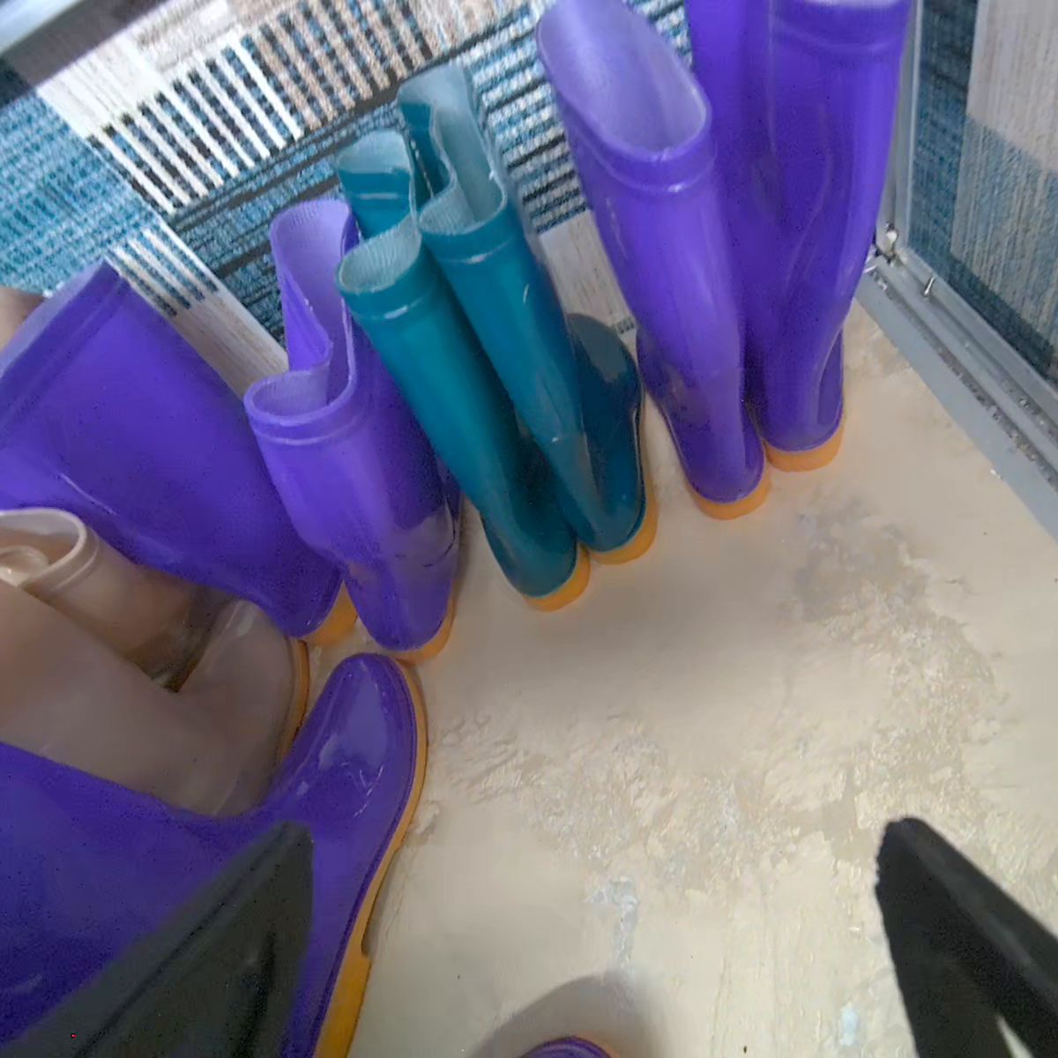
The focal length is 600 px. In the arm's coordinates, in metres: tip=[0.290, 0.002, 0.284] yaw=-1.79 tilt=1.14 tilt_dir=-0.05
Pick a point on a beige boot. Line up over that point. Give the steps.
Beige boot: pixel (145, 611)
Where the gripper would land: (789, 962)
Offset right in the image ≈ -0.379 m
Offset up in the image ≈ 0.182 m
Image right, in the arm's axes = (cos(yaw), sin(yaw)) = (cos(-1.79), sin(-1.79)) = (-0.217, -0.976)
Image up, in the arm's axes = (-sin(yaw), cos(yaw)) = (0.976, -0.217)
Move = offset right × image right + offset up × image up = -0.379 × (-0.217, -0.976) + 0.182 × (0.976, -0.217) = (0.260, 0.330) m
New position = tip + move = (0.290, 0.002) + (0.260, 0.330) = (0.550, 0.332) m
Length of the move = √(0.260² + 0.330²) = 0.420 m
Lined up to begin with (within 0.02 m)? 0.420 ≥ 0.02, so no
